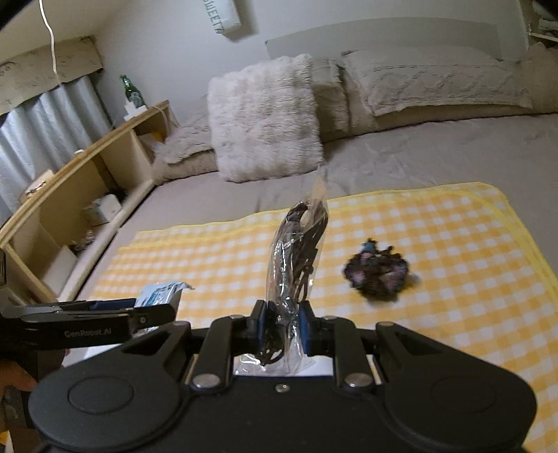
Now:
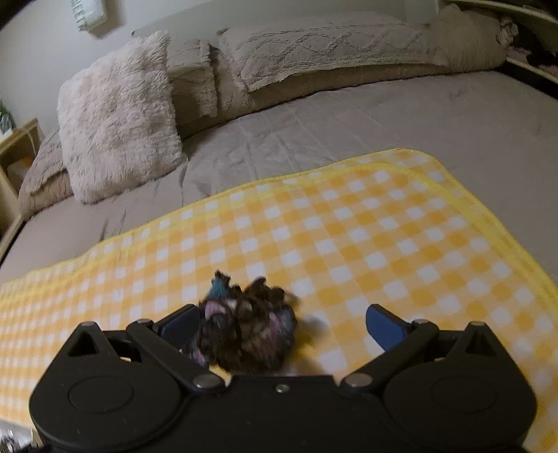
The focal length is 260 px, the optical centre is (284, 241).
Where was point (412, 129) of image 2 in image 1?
[492, 168]
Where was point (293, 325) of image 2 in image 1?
[405, 273]
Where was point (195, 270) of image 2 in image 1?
[343, 240]
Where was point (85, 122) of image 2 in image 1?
[242, 118]
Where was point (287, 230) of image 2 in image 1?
[403, 225]
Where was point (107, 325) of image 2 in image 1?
[271, 267]
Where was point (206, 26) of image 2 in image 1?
[332, 46]
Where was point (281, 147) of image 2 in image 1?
[400, 168]
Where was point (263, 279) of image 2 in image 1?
[393, 246]
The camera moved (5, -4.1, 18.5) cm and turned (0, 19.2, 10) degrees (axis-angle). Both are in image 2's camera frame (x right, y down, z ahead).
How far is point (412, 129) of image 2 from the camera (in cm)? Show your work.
Match in image 1: (492, 168)
Lens distortion: too large to triangulate
Depth: about 40.9 cm
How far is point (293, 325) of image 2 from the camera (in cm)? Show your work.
Match in image 1: (405, 273)
Lens distortion: too large to triangulate
Depth: about 18.8 cm
